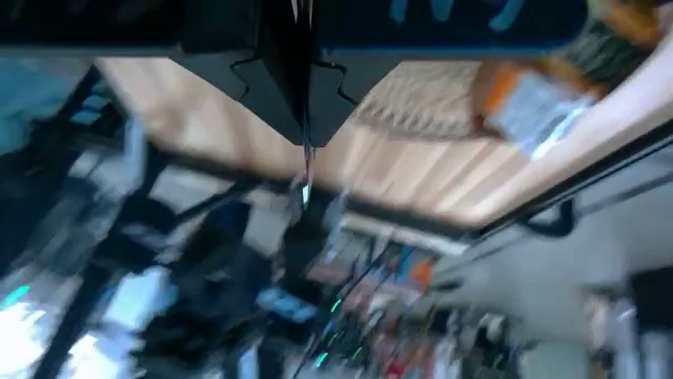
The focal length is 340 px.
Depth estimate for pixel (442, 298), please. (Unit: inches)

193.0

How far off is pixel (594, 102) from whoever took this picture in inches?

10.1

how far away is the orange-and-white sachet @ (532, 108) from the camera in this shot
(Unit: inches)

11.4

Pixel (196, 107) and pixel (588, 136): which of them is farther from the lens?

pixel (196, 107)

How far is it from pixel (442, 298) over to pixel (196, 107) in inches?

196.9

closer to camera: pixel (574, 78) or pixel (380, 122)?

pixel (574, 78)

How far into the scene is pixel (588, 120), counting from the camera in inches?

15.4

